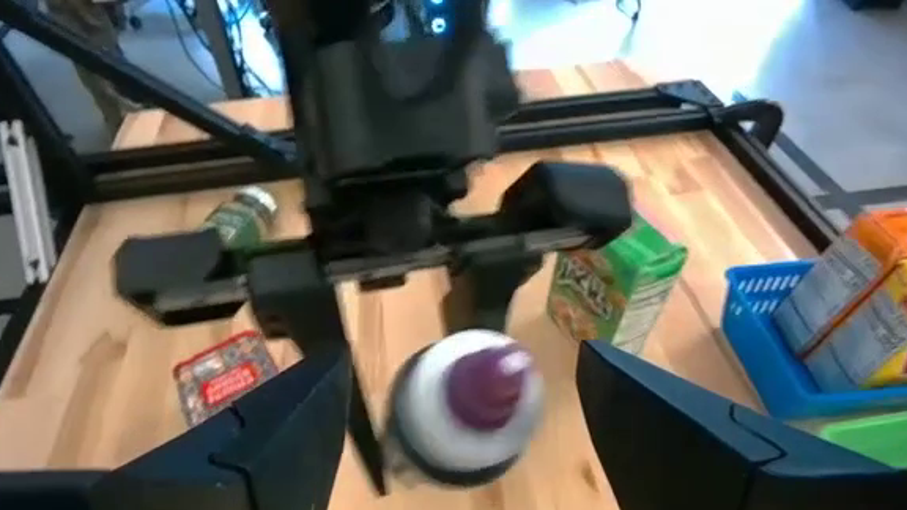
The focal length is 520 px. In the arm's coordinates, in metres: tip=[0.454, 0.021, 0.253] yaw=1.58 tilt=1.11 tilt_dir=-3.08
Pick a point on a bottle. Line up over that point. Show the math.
Bottle: pixel (466, 391)
Spot straight below the gripper: (476, 368)
Offset right in the image ≈ -0.003 m
Offset up in the image ≈ -0.007 m
Image right, in the arm's axes = (cos(yaw), sin(yaw)) = (cos(1.58), sin(1.58)) = (-0.009, 1.000)
Image up, in the arm's axes = (-sin(yaw), cos(yaw)) = (-1.000, -0.009)
Move = offset right * image right + offset up * image up = -0.003 * (-0.009, 1.000) + (-0.007) * (-1.000, -0.009) = (0.007, -0.003) m
Target = tip + move = (0.454, 0.021) + (0.007, -0.003) = (0.461, 0.018) m
Length of the move = sqrt(0.007^2 + (-0.003)^2) = 0.008 m
Lined up already (within 0.02 m)? 0.008 < 0.02, so yes
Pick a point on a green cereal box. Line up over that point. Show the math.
Green cereal box: pixel (613, 282)
Spot straight below the gripper: (476, 368)
Offset right in the image ≈ 0.095 m
Offset up in the image ≈ 0.166 m
Image right, in the arm's axes = (cos(yaw), sin(yaw)) = (cos(1.58), sin(1.58)) = (-0.009, 1.000)
Image up, in the arm's axes = (-sin(yaw), cos(yaw)) = (-1.000, -0.009)
Move = offset right * image right + offset up * image up = 0.095 * (-0.009, 1.000) + 0.166 * (-1.000, -0.009) = (-0.167, 0.094) m
Target = tip + move = (0.454, 0.021) + (-0.167, 0.094) = (0.287, 0.115) m
Length of the move = sqrt((-0.167)^2 + 0.094^2) = 0.192 m
Lined up already (within 0.02 m)? 0.192 >= 0.02, so no
